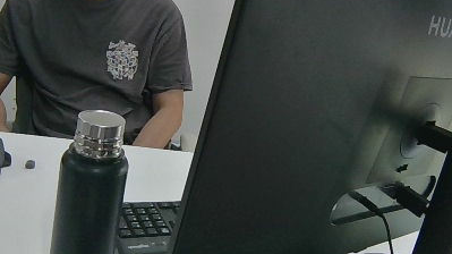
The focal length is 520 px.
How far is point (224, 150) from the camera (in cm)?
40.8
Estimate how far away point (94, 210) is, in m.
0.555
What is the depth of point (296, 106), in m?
0.428
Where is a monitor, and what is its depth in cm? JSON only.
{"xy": [356, 45], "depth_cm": 43.8}
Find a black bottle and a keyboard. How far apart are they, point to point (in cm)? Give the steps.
Black bottle: pixel (93, 166), depth ≈ 54.1 cm
Keyboard: pixel (146, 222), depth ≈ 76.7 cm
Offset in the image plane ≈ 9.7 cm
Depth offset = 76.7 − 54.1 = 22.6 cm
Distance = √(offset in the image plane² + depth offset²) = √(9.7² + 22.6²) = 24.6 cm
